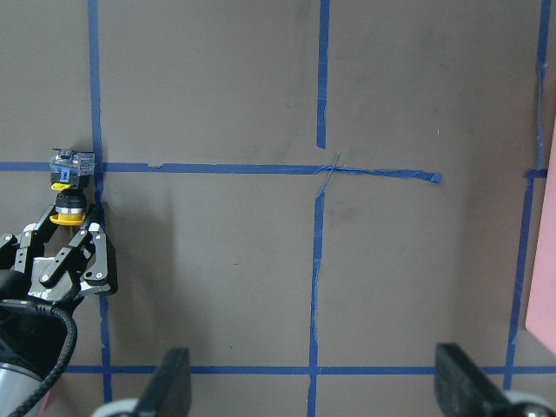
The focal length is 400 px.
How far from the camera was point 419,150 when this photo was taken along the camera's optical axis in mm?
444

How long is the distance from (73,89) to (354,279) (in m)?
0.371

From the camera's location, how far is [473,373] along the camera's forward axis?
4.77 inches

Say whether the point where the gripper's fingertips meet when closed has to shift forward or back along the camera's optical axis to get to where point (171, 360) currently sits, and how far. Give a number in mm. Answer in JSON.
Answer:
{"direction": "back", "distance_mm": 26}

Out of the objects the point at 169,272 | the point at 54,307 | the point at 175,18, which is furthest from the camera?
the point at 169,272

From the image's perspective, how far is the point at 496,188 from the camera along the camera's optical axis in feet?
1.481

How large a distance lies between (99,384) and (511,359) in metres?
0.489

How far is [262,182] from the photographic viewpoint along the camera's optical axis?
0.445m

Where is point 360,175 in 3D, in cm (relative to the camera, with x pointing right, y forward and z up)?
(9.1, 44.7, 3.8)

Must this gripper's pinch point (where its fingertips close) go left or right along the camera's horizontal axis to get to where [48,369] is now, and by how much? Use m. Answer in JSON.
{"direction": "left", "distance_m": 0.201}

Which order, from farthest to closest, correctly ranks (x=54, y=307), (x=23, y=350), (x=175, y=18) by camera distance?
(x=175, y=18)
(x=54, y=307)
(x=23, y=350)

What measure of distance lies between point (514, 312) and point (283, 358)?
0.277m

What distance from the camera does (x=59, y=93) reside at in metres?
0.428

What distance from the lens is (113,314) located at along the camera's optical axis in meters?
0.462

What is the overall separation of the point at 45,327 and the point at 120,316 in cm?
13.3

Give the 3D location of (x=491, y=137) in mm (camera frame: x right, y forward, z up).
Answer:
(234, 444, 80)

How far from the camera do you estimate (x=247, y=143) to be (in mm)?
439

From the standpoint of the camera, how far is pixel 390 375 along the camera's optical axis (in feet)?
1.572

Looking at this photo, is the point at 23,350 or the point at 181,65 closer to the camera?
the point at 23,350

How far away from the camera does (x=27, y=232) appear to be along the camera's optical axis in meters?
0.394

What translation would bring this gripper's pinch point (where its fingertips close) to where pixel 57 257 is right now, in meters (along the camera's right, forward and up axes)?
(-0.214, 0.208, 0.014)

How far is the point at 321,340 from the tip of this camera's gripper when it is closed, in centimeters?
32.7

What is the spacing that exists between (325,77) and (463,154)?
17.4cm

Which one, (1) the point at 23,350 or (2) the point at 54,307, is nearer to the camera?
(1) the point at 23,350

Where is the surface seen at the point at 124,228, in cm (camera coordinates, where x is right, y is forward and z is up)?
(-17.2, 44.9, -2.1)

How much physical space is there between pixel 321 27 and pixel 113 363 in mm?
444

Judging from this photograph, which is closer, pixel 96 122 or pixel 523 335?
pixel 96 122
